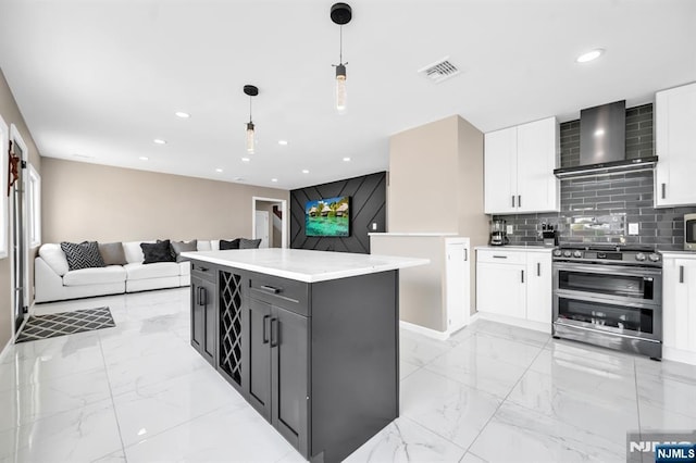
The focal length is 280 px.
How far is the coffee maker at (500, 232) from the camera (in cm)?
389.9
